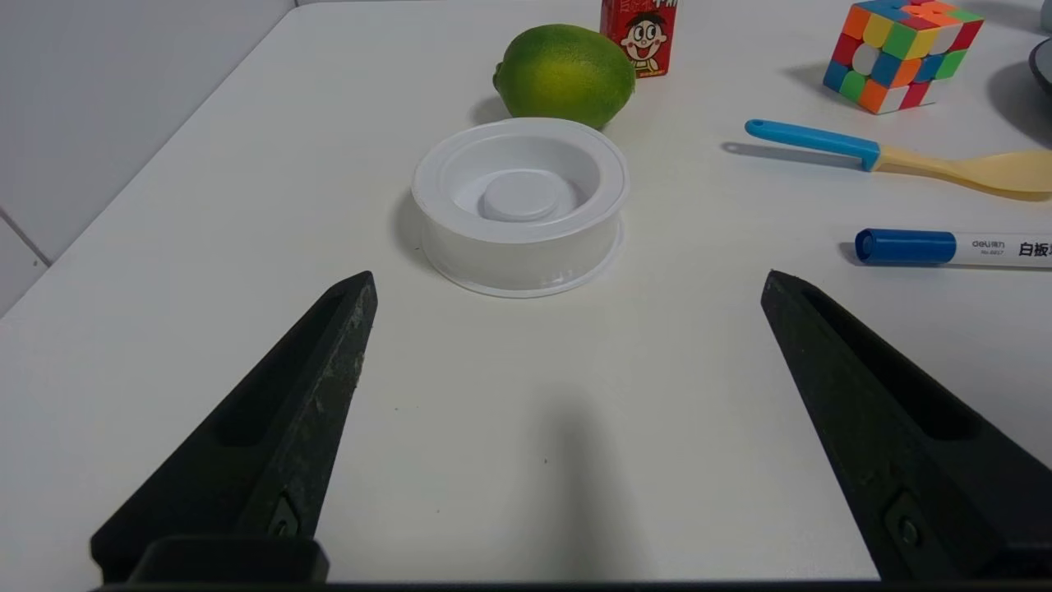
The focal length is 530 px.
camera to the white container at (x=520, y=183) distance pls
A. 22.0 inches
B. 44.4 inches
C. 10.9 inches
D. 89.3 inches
C
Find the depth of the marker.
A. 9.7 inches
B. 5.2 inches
A
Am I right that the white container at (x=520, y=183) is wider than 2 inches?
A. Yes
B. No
A
